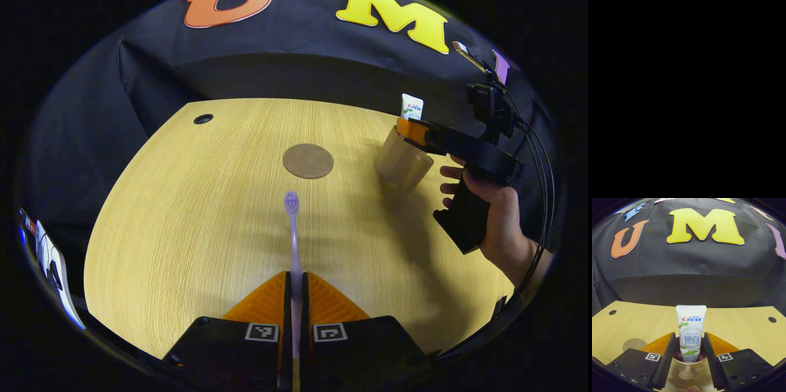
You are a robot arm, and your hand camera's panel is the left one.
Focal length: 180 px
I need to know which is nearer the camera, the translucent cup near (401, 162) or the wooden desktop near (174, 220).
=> the wooden desktop
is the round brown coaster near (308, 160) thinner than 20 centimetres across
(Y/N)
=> Y
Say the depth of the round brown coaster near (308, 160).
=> around 30.6 centimetres
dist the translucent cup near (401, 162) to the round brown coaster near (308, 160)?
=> around 15.6 centimetres
